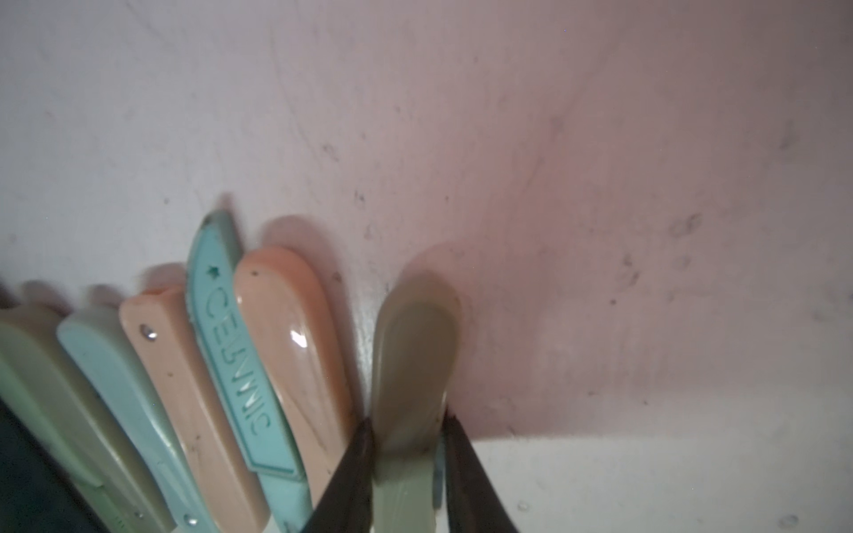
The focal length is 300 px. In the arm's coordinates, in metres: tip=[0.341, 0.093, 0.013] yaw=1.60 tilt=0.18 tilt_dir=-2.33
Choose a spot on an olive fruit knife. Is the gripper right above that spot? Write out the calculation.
Olive fruit knife: at (416, 341)
Where the gripper would land: (417, 437)
Gap right in the picture ~ 0.000 m
Gap up in the picture ~ 0.039 m
Picture right, in the arm's axes = (cos(yaw), sin(yaw)) = (cos(1.60), sin(1.60)) = (-0.029, 1.000)
Picture up, in the arm's axes = (-sin(yaw), cos(yaw)) = (-1.000, -0.029)
Move = gap right * picture right + gap up * picture up = 0.000 * (-0.029, 1.000) + 0.039 * (-1.000, -0.029) = (-0.039, -0.001) m
Goal = tip + move = (0.341, 0.093) + (-0.039, -0.001) = (0.302, 0.092) m
Distance to move = sqrt((-0.039)**2 + (-0.001)**2) = 0.039 m
Lined up (within 0.02 m)? 0.039 >= 0.02, so no
